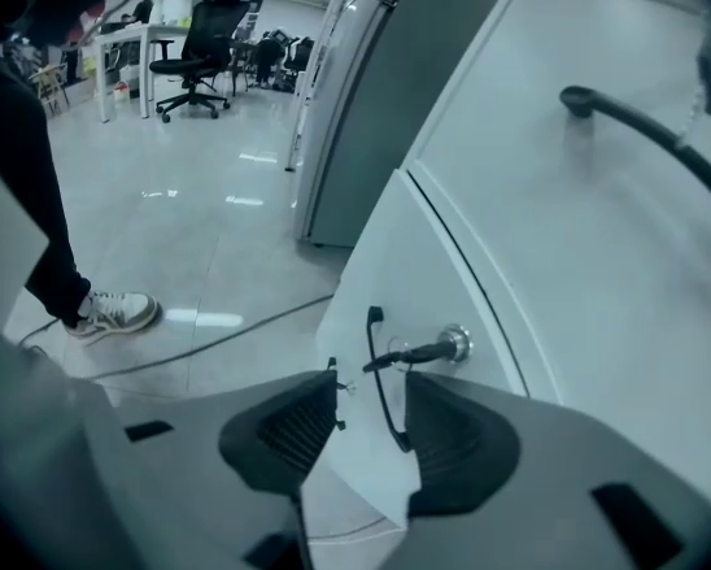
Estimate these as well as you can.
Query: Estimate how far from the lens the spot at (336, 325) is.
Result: 32.4 centimetres from the camera.
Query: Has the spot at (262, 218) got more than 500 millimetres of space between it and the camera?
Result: Yes
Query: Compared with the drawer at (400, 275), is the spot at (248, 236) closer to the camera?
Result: No
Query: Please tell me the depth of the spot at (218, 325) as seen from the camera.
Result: About 44.4 centimetres.
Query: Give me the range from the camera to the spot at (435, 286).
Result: 11.6 centimetres or so.
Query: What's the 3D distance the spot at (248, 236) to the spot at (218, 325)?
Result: They're about 31.8 centimetres apart.
